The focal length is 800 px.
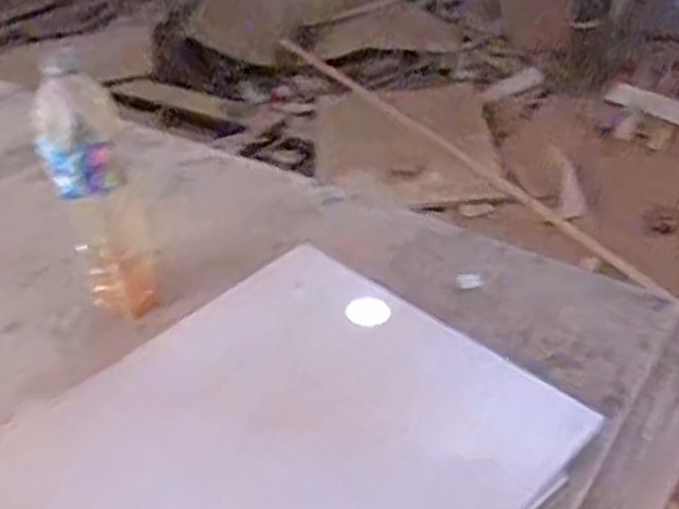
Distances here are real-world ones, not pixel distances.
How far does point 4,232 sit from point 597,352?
804 mm

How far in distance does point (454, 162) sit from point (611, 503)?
1841mm

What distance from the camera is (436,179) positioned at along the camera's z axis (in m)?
2.561

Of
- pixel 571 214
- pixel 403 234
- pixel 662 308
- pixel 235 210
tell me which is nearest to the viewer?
pixel 662 308

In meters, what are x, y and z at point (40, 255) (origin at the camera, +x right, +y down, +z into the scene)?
(-0.401, 0.001, 1.080)

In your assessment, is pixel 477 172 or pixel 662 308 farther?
pixel 477 172

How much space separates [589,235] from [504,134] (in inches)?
18.25

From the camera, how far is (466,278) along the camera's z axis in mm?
985

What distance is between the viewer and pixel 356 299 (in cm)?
91.7

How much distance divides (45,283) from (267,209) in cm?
32.4

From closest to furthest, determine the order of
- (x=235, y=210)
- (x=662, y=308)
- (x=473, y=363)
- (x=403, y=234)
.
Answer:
(x=473, y=363), (x=662, y=308), (x=403, y=234), (x=235, y=210)

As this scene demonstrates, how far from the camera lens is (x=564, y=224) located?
238.5 cm

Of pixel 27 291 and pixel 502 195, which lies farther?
pixel 502 195

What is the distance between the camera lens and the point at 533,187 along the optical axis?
2.427 m

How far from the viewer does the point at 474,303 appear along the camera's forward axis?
3.161 feet

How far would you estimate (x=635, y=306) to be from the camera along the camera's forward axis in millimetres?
937

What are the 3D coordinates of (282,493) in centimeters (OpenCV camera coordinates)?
(-4.9, 20.7, 69.0)

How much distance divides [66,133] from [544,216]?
1.819m

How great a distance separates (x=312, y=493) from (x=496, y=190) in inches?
73.31

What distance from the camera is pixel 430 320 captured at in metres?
0.878

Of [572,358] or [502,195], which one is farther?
[502,195]

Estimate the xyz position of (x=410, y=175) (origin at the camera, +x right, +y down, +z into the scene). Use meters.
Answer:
(0.235, -0.260, 2.658)

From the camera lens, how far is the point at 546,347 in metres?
0.899
